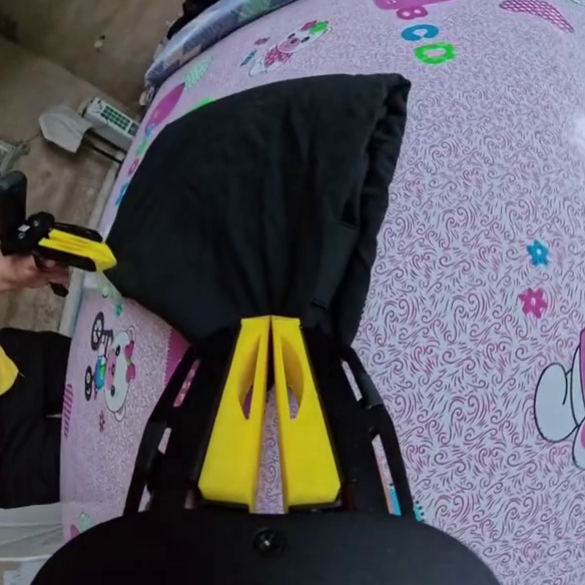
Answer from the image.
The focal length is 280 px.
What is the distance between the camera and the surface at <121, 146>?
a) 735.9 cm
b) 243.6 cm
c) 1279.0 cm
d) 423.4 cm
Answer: b) 243.6 cm
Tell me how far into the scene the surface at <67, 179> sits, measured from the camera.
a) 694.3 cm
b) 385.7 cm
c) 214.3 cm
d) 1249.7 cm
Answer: c) 214.3 cm
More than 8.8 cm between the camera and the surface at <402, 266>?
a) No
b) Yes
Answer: b) Yes
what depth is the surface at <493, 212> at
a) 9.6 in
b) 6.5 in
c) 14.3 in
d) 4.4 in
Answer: b) 6.5 in
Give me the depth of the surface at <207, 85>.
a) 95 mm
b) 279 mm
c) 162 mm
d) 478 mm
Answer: d) 478 mm
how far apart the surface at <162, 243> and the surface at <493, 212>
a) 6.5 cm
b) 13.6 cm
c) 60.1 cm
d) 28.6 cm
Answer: d) 28.6 cm
